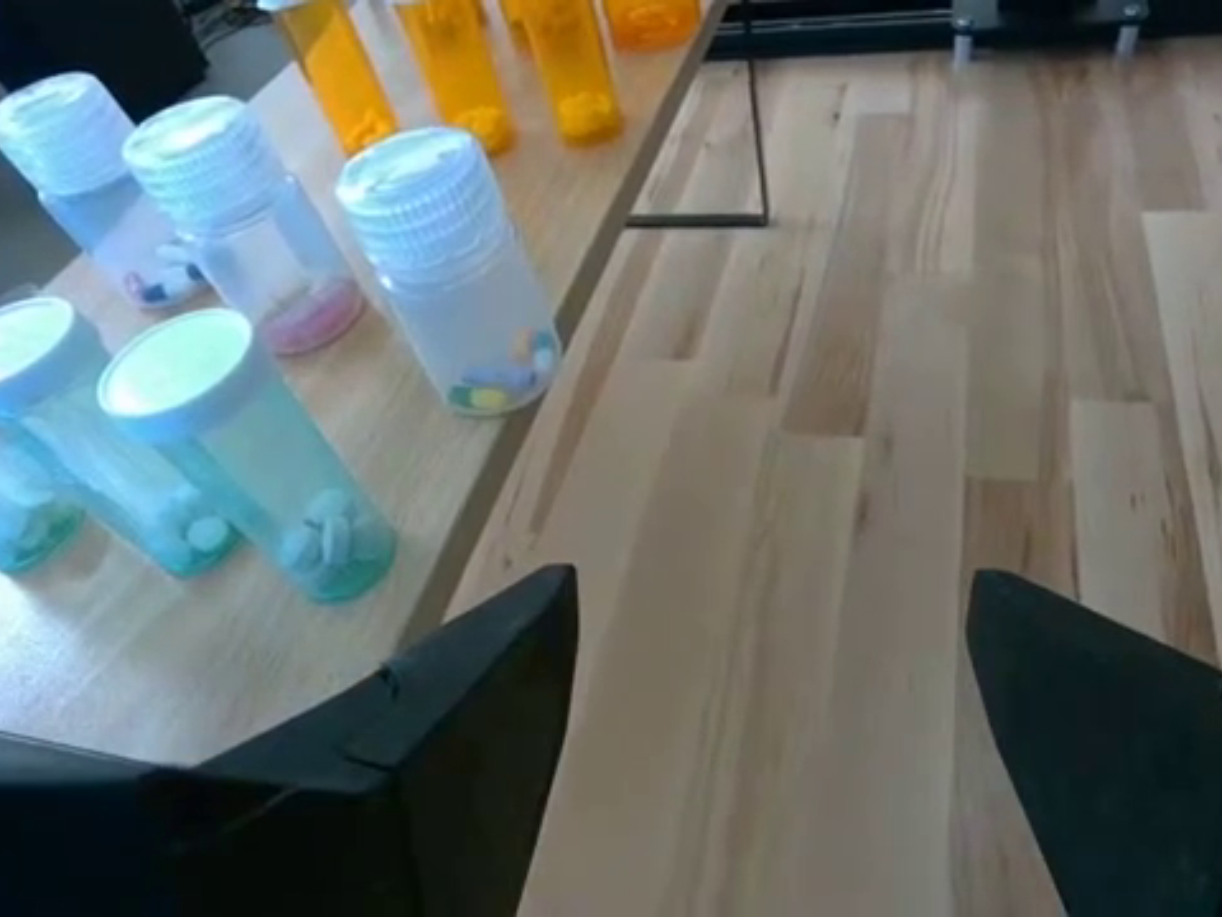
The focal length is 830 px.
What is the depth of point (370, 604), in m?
0.175
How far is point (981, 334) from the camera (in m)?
0.406
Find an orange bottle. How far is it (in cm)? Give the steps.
Pixel: (451, 72)
Edges: (429, 83), (489, 61)
Size in pixels = √((489 − 429)² + (83 − 61)²) = 64 px
Actual size ≈ 2.1 cm
Distance = focal length × actual size / size in pixels = 830 × 2.1 / 64 = 27.2 cm
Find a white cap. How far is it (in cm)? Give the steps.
Pixel: (57, 126)
Edges: (21, 170), (114, 99)
Size in pixels = √((114 − 21)² + (170 − 99)²) = 117 px
Actual size ≈ 3.1 cm
Distance = focal length × actual size / size in pixels = 830 × 3.1 / 117 = 22.0 cm
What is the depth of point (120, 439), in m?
0.161
